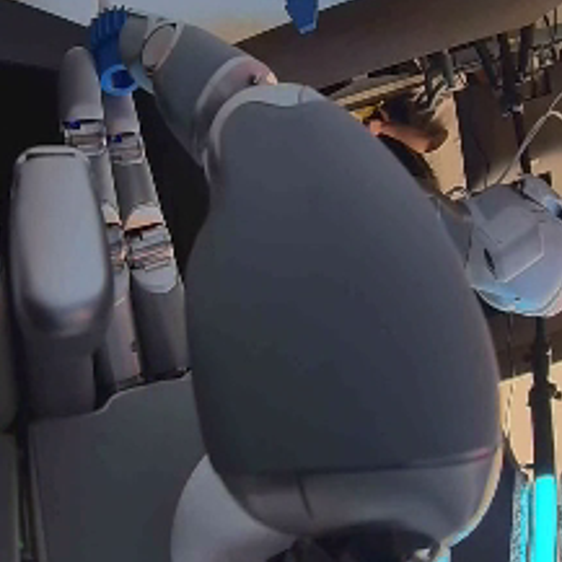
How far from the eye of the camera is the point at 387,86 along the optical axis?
1.478 meters

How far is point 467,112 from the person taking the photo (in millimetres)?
1216

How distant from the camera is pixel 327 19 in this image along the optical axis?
27.1 centimetres

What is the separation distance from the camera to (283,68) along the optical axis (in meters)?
0.399

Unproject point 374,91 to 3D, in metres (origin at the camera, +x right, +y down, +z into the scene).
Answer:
(0.461, -0.681, 1.518)

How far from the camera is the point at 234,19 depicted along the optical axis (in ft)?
0.690

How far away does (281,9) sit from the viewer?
0.215 metres

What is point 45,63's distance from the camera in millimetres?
176

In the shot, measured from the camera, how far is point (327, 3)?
223mm

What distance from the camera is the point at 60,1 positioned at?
11.7cm
